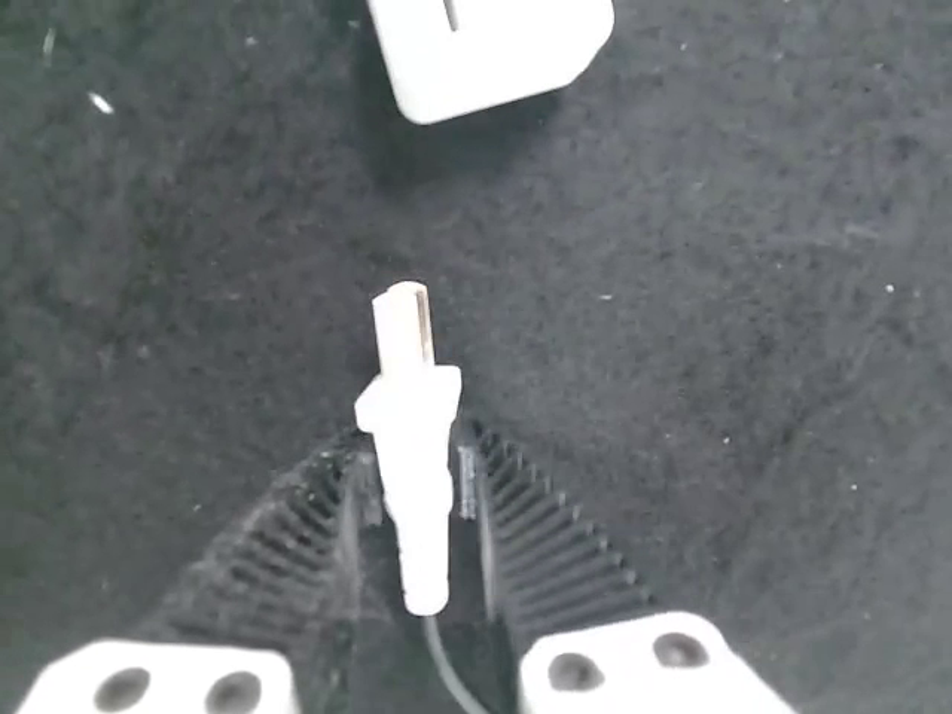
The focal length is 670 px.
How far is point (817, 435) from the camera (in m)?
0.129
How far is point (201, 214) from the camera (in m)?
0.109
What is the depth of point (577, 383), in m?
0.122
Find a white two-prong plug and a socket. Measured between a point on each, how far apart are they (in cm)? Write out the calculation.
White two-prong plug: pixel (405, 393), depth ≈ 11.0 cm
Socket: pixel (484, 51), depth ≈ 8.8 cm
Gap across the image ≈ 4.8 cm
Depth gap = 11.0 − 8.8 = 2.2 cm
Total distance = √(gap across the image² + depth gap²) = √(4.8² + 2.2²) = 5.3 cm
